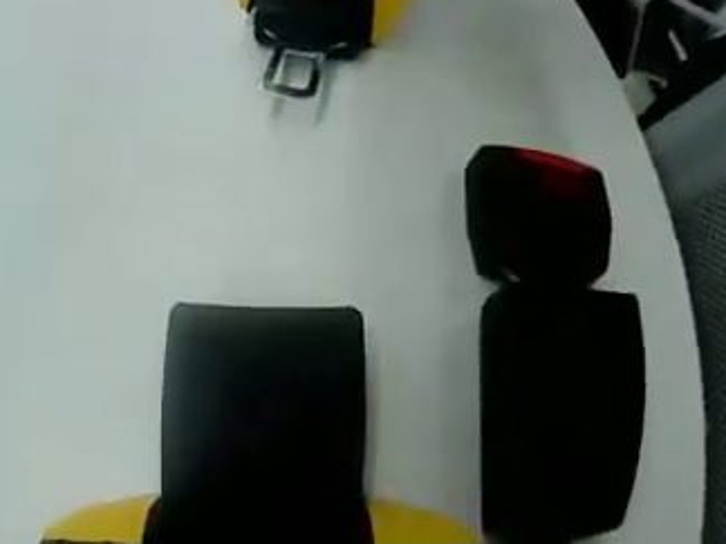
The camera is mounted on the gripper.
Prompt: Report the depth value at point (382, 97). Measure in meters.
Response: Point (382, 97) is at a depth of 0.187 meters.

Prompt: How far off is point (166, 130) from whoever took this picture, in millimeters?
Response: The camera is separated from point (166, 130) by 160 millimeters.

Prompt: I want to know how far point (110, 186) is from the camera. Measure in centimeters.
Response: The z-distance from the camera to point (110, 186) is 14.6 centimeters.

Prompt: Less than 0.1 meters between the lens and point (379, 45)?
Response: nope

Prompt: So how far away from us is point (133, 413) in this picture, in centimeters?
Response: The z-distance from the camera to point (133, 413) is 12.0 centimeters.

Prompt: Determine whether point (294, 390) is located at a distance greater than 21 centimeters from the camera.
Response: nope

